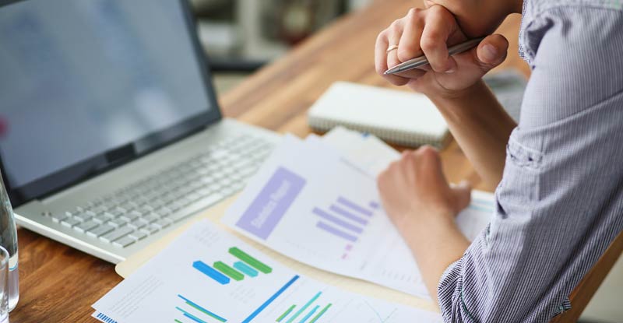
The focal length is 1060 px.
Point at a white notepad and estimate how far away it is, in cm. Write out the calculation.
Pixel: (381, 114)
Edges: (314, 103), (446, 127)
Apparent size = √((446 − 314)² + (127 − 103)²) = 134 px
Physical size ≈ 17.2 cm
Depth = focal length × physical size ÷ apparent size = 1060 × 17.2 ÷ 134 = 136.1 cm
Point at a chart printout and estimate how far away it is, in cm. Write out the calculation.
Pixel: (332, 215)
Edges: (246, 187), (473, 236)
Apparent size = √((473 − 246)² + (236 − 187)²) = 232 px
Physical size ≈ 25.0 cm
Depth = focal length × physical size ÷ apparent size = 1060 × 25.0 ÷ 232 = 114.2 cm
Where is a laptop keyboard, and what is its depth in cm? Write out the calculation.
Pixel: (169, 193)
Edges: (77, 232), (272, 148)
Apparent size = √((272 − 77)² + (232 − 148)²) = 212 px
Physical size ≈ 23.6 cm
Depth = focal length × physical size ÷ apparent size = 1060 × 23.6 ÷ 212 = 118.0 cm
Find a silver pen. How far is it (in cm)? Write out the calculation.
Pixel: (425, 61)
Edges: (383, 73), (483, 38)
Apparent size = √((483 − 383)² + (73 − 38)²) = 106 px
Physical size ≈ 10.5 cm
Depth = focal length × physical size ÷ apparent size = 1060 × 10.5 ÷ 106 = 105.0 cm
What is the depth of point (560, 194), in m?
0.872
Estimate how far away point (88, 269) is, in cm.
106.6
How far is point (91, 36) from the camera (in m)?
1.190
